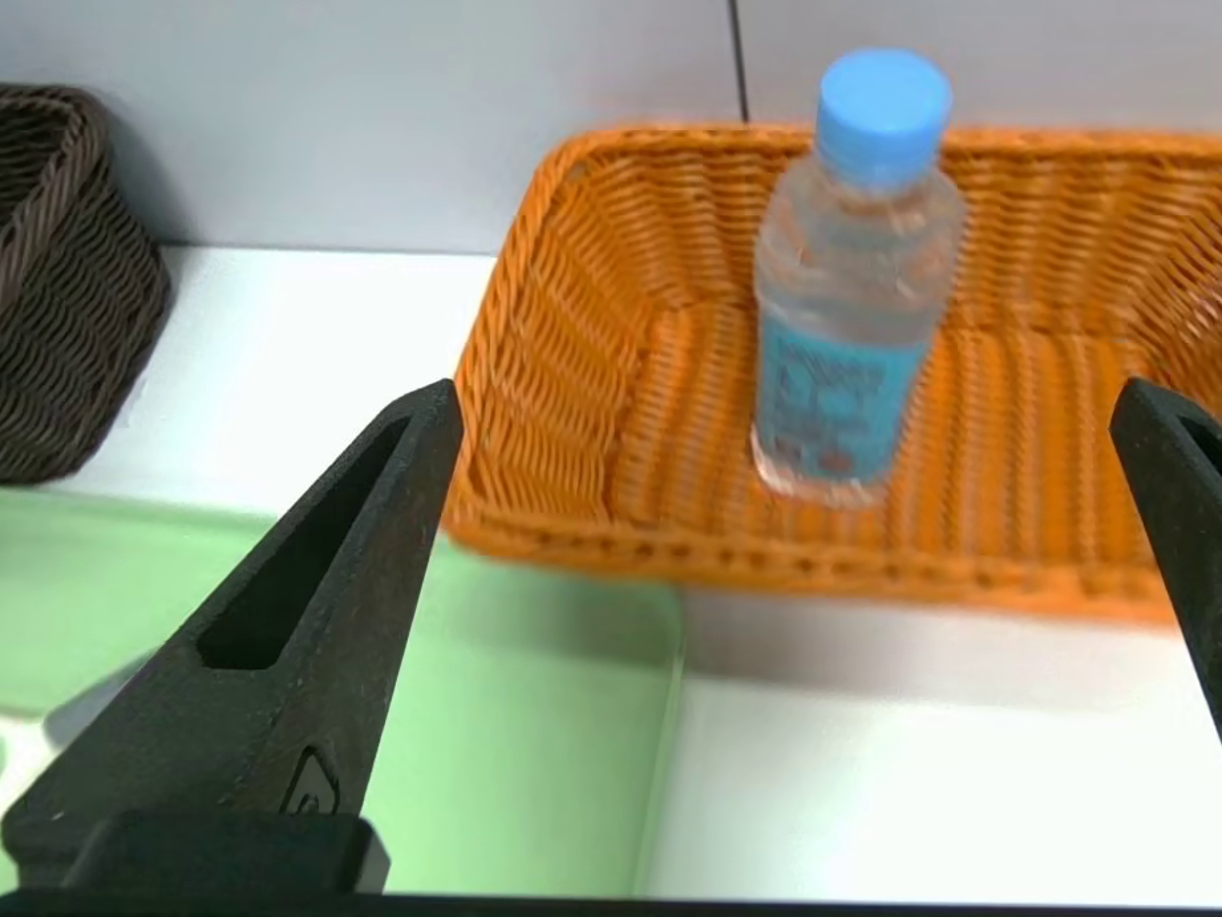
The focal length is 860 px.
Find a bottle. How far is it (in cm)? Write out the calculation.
Position in the image: (858, 237)
Endpoints: (755, 253), (947, 296)
Size in the image = √((947 − 755)² + (296 − 253)²) = 197 px
Physical size ≈ 5.7 cm
Distance = focal length × physical size / size in the image = 860 × 5.7 / 197 = 24.9 cm
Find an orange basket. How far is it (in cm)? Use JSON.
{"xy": [1148, 267], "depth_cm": 35.1}
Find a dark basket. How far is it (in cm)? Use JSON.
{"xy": [8, 274], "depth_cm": 34.8}
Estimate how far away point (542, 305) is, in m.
0.341
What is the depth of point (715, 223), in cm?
38.8
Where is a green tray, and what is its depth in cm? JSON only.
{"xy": [27, 586], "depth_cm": 38.7}
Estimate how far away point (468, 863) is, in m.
0.304
